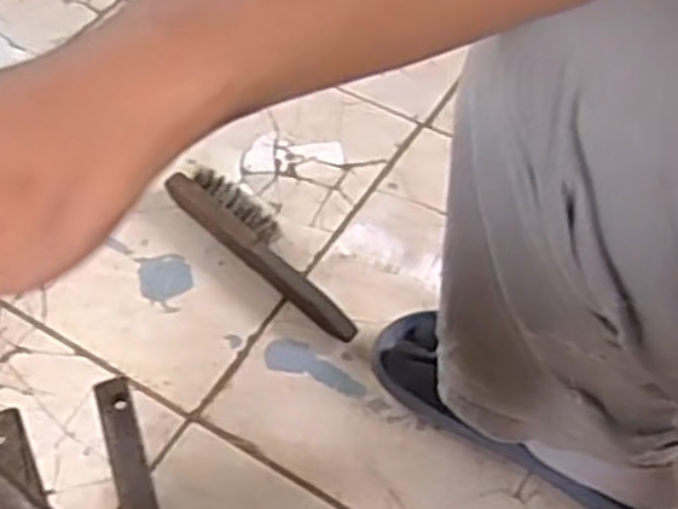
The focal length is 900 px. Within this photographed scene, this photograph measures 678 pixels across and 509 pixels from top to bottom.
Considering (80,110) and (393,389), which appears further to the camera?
(393,389)

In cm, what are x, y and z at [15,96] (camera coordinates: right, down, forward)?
(-9.9, -4.8, 26.8)

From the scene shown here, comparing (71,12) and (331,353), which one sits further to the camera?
(71,12)

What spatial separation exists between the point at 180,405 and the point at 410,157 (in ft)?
1.137

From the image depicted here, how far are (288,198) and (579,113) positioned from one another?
1.814 feet

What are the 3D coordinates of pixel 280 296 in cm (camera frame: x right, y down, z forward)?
(-5.4, 3.8, 81.7)

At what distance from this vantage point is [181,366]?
77.6 centimetres

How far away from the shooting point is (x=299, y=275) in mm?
805

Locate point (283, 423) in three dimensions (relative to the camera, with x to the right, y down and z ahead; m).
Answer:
(-0.047, 0.140, 0.748)

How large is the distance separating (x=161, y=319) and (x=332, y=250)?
17.4 centimetres

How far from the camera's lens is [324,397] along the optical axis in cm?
76.3

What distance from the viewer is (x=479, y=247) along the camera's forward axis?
0.490 m

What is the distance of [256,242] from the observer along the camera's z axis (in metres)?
0.830

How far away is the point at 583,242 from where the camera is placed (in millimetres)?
384

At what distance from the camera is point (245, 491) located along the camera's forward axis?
2.326 ft

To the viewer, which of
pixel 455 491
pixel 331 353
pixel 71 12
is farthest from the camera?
pixel 71 12

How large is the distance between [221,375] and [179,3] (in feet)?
1.742

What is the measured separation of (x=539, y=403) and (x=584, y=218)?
0.244 m

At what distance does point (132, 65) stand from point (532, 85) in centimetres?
16.2

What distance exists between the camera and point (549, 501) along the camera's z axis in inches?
27.94

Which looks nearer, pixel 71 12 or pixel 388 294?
pixel 388 294

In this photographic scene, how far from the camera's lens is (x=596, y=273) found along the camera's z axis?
1.287 ft

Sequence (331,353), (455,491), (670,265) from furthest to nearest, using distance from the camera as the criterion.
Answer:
1. (331,353)
2. (455,491)
3. (670,265)
